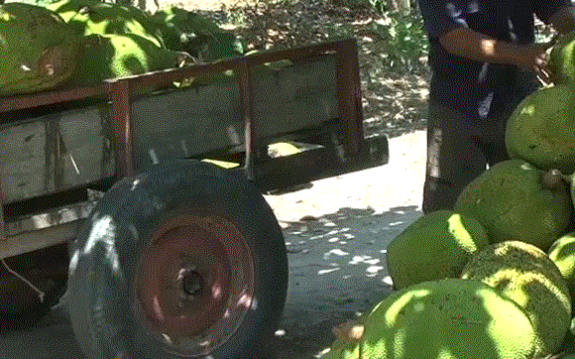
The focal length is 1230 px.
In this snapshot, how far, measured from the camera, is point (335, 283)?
521 cm

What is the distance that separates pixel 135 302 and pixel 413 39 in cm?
593

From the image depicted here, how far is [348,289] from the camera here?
510 cm

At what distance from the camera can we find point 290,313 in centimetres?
482

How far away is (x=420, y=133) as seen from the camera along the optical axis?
819 cm

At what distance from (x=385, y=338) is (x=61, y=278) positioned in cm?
229

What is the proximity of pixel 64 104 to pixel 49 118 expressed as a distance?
18 cm

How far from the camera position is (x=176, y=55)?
419 centimetres

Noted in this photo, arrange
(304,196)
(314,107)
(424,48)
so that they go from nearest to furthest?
(314,107), (304,196), (424,48)

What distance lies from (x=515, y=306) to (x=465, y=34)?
1550 mm

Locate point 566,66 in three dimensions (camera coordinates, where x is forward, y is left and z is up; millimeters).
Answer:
(3239, -741, 298)

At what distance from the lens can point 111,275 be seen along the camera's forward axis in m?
3.68

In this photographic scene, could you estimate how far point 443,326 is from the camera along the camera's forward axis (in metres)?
2.47

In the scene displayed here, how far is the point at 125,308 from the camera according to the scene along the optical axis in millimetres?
3711

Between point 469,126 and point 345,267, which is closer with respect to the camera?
point 469,126

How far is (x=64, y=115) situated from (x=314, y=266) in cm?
201

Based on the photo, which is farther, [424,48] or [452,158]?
[424,48]

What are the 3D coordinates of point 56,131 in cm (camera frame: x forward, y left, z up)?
(375, 71, 15)

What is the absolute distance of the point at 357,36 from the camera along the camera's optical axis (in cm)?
1139

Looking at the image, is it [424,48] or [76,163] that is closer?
[76,163]

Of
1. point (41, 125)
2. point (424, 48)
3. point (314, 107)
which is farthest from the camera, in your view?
point (424, 48)

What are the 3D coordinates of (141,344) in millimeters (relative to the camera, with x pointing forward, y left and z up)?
(3750, 441, -497)

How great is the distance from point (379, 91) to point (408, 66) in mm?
489
